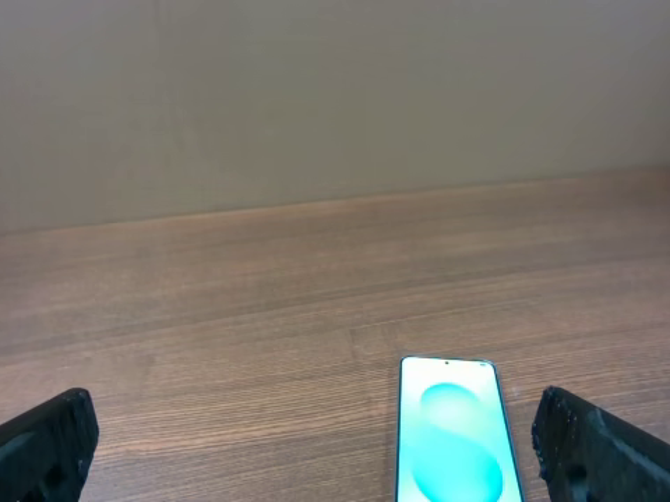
Q1. What's the camera's distance to the spot at pixel (337,354) (centimeters)? Tell me briefly.
A1. The camera is separated from the spot at pixel (337,354) by 36.5cm.

Q2. For this image, is the spot at pixel (627,439) less than 5cm away from the camera?
A2. No.

Q3. Any idea how far the spot at pixel (275,194) is from the spot at pixel (627,439) (centimeters)? Tell me briefly.
A3. The straight-line distance between the spot at pixel (275,194) and the spot at pixel (627,439) is 58.4cm.

Q4. Along the viewing direction, how far away is the spot at pixel (275,194) (centimeters)? Tell me briefly.
A4. The spot at pixel (275,194) is at a depth of 63.1cm.

